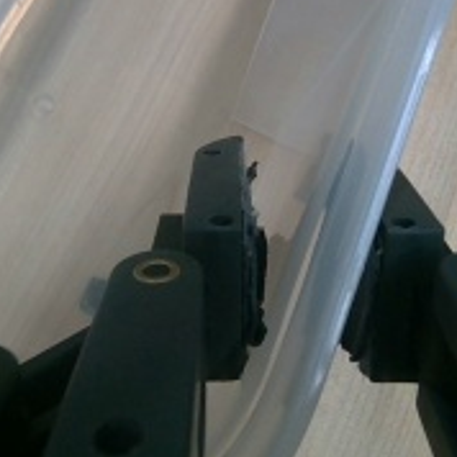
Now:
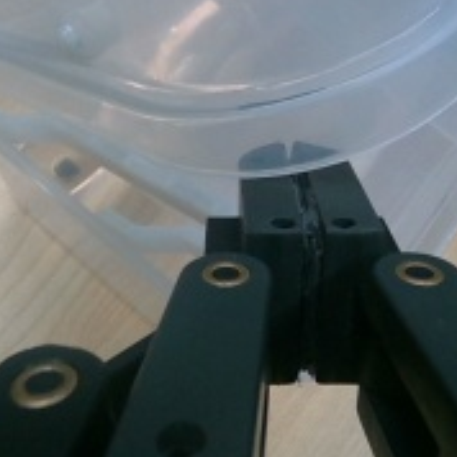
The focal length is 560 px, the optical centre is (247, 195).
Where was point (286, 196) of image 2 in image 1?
on the gripper
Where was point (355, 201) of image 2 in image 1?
on the gripper
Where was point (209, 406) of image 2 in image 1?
on the gripper
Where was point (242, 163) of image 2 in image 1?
moved
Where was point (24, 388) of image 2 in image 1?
on the gripper
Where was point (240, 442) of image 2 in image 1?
on the gripper
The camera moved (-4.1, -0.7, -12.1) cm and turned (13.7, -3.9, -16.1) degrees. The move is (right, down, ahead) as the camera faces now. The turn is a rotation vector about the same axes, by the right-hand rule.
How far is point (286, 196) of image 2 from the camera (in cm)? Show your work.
In image 1: it moves with the camera, so can't triangulate
Depth by eye ≈ 10.1 cm
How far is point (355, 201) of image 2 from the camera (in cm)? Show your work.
In image 1: it moves with the camera, so can't triangulate
Depth by eye ≈ 9.8 cm
